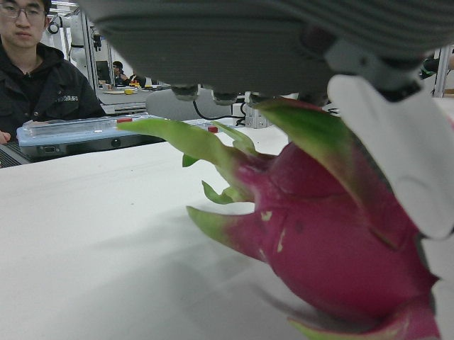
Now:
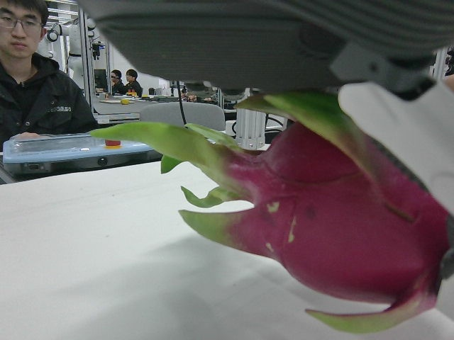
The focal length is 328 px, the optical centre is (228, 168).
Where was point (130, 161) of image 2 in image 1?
[143, 142]
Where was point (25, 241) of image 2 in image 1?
[54, 210]
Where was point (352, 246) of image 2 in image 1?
moved
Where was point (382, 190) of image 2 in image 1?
moved
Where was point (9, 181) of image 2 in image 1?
[27, 163]
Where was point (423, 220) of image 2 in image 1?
moved
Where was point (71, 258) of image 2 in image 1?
[100, 222]
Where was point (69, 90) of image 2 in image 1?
[74, 79]
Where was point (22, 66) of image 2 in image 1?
[27, 56]
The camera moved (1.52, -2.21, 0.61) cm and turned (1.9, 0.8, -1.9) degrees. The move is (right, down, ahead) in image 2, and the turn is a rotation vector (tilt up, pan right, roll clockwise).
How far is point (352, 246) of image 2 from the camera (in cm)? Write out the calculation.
Match in image 1: it moved, so can't triangulate
Depth by eye: about 11.6 cm
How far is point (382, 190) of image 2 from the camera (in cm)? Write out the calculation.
Match in image 1: it moved, so can't triangulate
Depth by eye: about 11.0 cm
